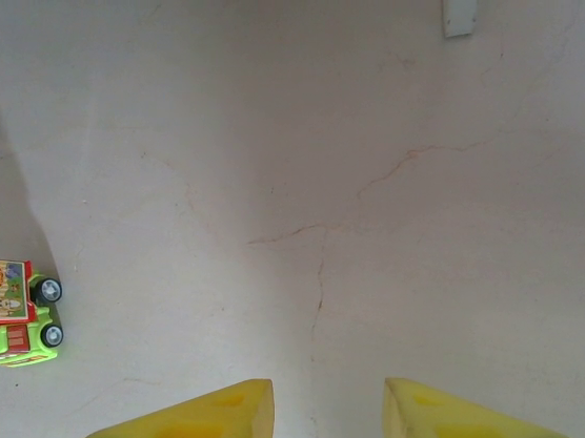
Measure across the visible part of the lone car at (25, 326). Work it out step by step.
Actual size: about 5.0 cm
Endpoints: (25, 262), (25, 365)
Size in the image = 365 - 262 = 103 px
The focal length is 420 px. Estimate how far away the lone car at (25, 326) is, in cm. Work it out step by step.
Distance from the camera = focal length * actual size / size in the image = 420 * 5.0 / 103 = 20.4 cm
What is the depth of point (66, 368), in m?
0.21
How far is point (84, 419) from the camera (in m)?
0.20
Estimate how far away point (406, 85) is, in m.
0.18
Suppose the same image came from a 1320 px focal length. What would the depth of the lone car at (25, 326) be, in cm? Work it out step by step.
Distance from the camera = focal length * actual size / size in the image = 1320 * 5.0 / 103 = 64.1 cm
